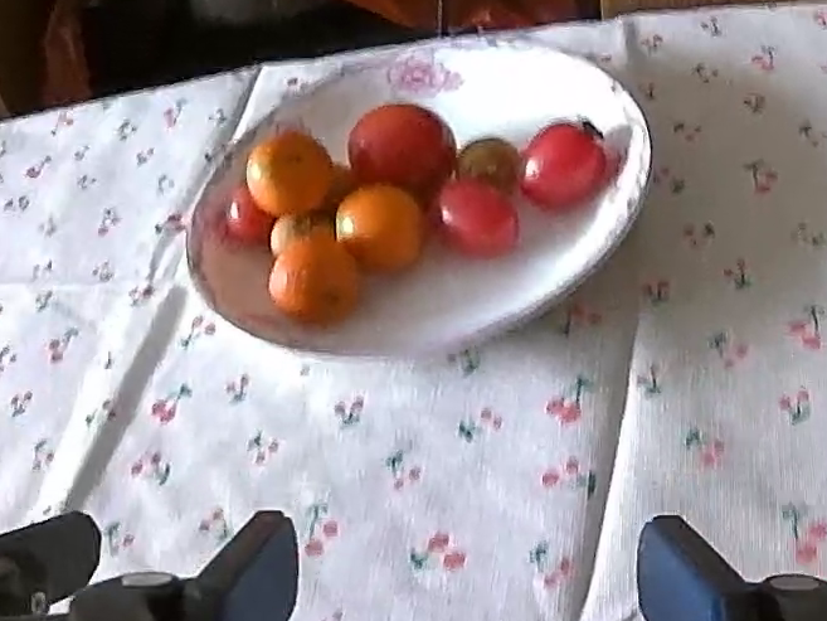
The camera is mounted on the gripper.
Is it false that the white floral plate at (494, 87) is smaller than the oval red tomato at (480, 223) in real life? yes
Would shoving the cherry-print cloth at (816, 359) leftward bring it closer to the middle of the picture? yes
If both were equally far from the lens, would the oval red tomato at (480, 223) block less of the view behind it than the white floral plate at (494, 87)? yes
